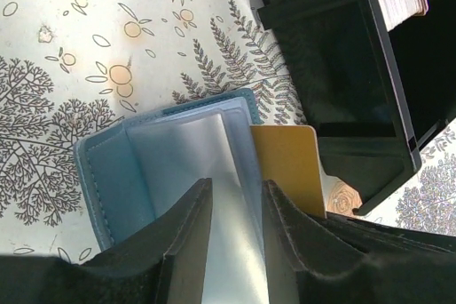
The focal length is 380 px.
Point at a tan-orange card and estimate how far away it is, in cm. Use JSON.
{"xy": [291, 162], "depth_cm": 15.0}
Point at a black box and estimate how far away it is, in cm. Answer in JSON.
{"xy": [433, 46], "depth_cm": 28.0}
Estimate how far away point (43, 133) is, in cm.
16.6
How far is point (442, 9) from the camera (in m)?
0.263
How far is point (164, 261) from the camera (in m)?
0.072
